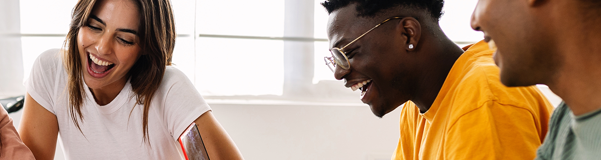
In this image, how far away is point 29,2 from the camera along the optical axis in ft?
9.27

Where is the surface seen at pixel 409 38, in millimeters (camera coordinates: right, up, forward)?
(231, 89, 1193)

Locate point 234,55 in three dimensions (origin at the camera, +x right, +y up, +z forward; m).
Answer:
(-0.35, 0.13, 2.92)

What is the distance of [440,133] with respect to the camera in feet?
3.65

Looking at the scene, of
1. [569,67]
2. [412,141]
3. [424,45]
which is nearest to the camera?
[569,67]

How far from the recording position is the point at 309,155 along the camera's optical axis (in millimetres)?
2994

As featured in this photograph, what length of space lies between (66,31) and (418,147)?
7.33ft

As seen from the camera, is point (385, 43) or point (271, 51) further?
point (271, 51)

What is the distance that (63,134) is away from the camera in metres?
1.75

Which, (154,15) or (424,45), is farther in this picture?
(154,15)

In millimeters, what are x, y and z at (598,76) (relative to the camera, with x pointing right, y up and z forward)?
(305, 3, 585)

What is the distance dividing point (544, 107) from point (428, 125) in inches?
10.4

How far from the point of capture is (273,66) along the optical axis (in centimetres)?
295

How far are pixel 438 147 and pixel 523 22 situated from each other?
53 cm

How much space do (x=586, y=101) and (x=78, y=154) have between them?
1.52 m

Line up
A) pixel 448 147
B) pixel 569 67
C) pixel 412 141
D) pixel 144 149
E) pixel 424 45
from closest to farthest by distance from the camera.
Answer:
pixel 569 67, pixel 448 147, pixel 424 45, pixel 412 141, pixel 144 149

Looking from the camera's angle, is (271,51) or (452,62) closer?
(452,62)

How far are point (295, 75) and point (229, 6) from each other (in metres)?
0.50

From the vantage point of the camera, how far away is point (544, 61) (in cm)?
63

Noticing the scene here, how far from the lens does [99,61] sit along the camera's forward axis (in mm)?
1580

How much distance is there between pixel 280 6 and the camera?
114 inches

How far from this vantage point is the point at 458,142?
978 mm

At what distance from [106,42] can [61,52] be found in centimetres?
28
